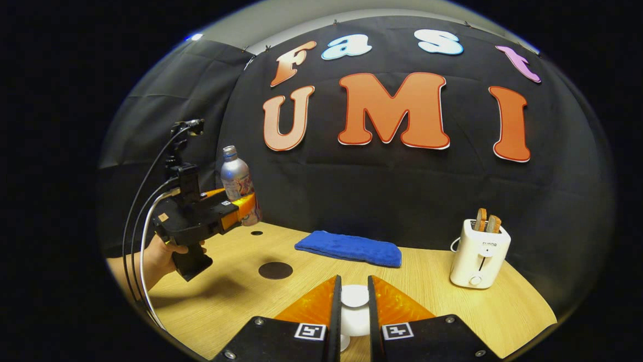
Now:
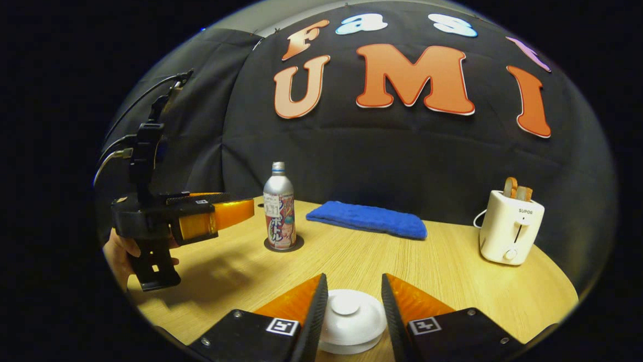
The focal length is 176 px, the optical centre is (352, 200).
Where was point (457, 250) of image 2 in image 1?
[429, 276]
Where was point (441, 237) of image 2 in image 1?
[416, 263]
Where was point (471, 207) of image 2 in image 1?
[447, 234]
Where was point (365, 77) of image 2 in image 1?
[346, 113]
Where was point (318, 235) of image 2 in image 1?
[305, 264]
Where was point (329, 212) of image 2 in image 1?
[315, 243]
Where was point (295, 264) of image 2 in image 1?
[286, 289]
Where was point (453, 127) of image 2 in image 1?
[428, 161]
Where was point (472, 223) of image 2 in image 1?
[449, 248]
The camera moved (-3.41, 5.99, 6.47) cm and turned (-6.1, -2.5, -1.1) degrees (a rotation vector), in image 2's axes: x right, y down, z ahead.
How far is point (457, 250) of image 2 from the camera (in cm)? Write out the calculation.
In image 1: (429, 276)
Lens distortion: too large to triangulate
Depth ≈ 37.7 cm
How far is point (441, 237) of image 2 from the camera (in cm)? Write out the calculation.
In image 1: (416, 263)
Lens distortion: too large to triangulate
Depth ≈ 46.1 cm
